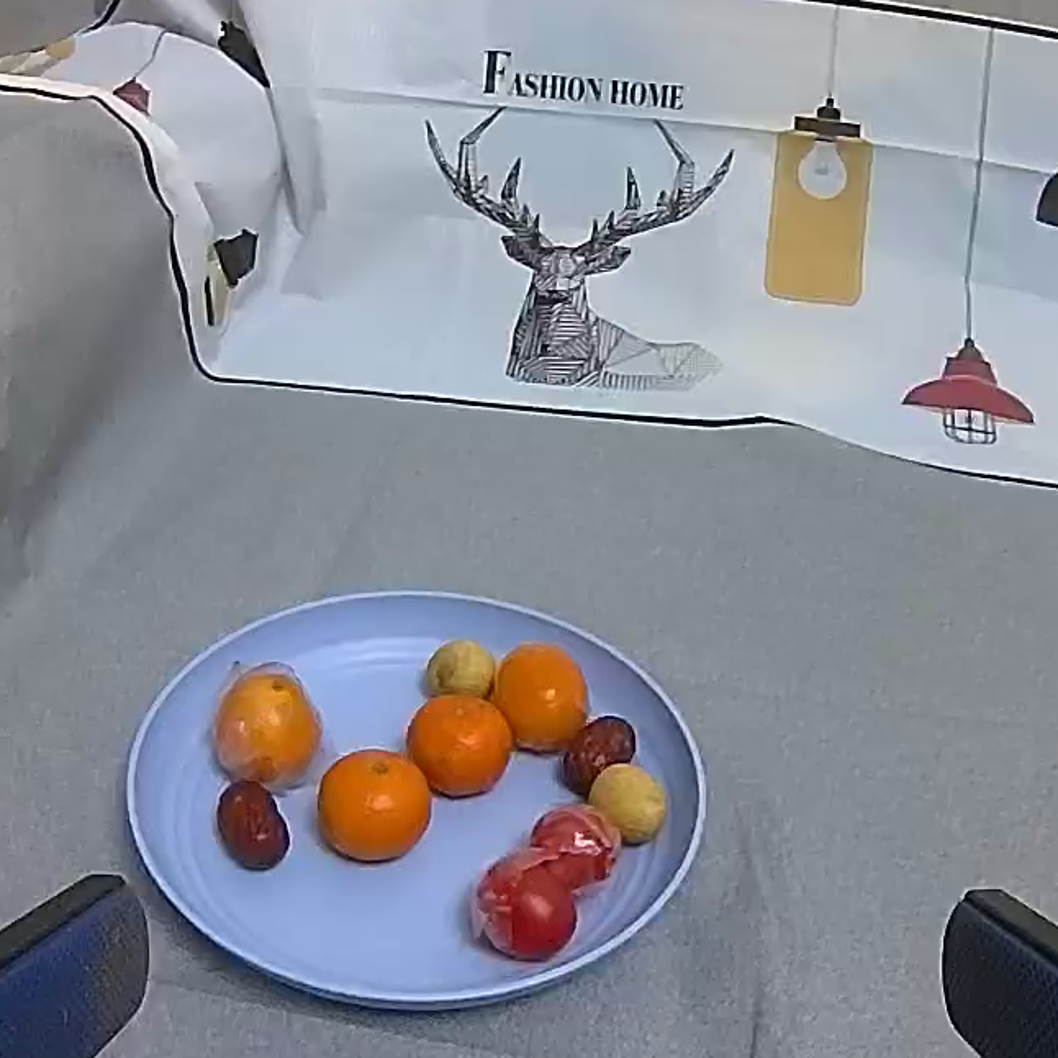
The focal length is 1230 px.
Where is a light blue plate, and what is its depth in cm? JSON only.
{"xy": [372, 937], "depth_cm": 38.5}
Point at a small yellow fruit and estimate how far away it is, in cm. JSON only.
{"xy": [636, 804], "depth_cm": 41.5}
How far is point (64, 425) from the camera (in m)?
0.547
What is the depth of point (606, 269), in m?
0.739
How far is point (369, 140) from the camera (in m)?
0.728
